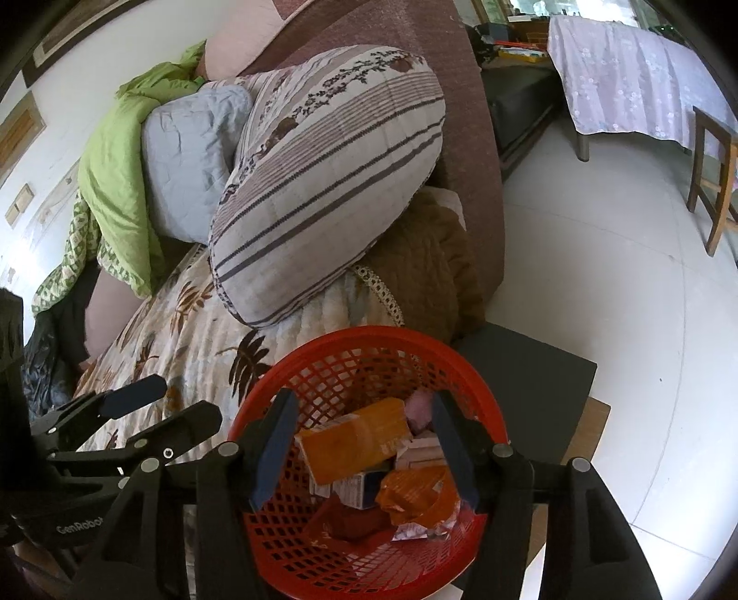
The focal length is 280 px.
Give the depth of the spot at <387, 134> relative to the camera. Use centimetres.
I'd say 18.8 centimetres.
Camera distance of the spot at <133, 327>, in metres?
It's about 0.549 metres away.
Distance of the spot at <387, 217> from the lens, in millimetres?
Depth: 249 millimetres.
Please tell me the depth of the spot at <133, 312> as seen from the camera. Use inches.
25.4 inches.
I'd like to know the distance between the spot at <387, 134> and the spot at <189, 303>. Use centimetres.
About 41.6 centimetres, straight-line.
